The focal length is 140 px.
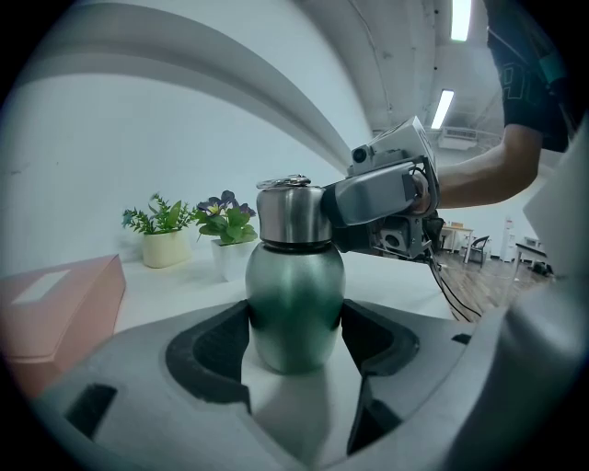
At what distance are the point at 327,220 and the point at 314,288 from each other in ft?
0.120

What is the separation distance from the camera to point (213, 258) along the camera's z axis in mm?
328

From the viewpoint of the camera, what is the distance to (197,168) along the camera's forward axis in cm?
37.5

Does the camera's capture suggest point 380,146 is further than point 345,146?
No

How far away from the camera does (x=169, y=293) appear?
0.164 meters

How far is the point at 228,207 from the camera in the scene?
0.208 m

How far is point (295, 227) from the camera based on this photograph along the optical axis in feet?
0.225

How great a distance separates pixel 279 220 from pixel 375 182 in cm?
5.5

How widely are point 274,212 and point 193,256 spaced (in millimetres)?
389

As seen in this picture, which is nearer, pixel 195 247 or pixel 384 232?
pixel 384 232

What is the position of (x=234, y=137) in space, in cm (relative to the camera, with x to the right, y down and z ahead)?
(-23.5, -37.8, 45.2)

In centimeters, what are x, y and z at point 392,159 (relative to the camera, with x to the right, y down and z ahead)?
(9.7, -7.5, 11.2)

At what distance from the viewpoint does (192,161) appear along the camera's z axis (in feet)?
1.172

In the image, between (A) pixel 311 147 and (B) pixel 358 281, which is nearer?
(B) pixel 358 281

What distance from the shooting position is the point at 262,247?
7.7 cm

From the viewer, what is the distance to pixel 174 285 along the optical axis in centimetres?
18.8

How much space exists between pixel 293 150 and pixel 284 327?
0.858 metres

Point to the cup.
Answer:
[294,308]
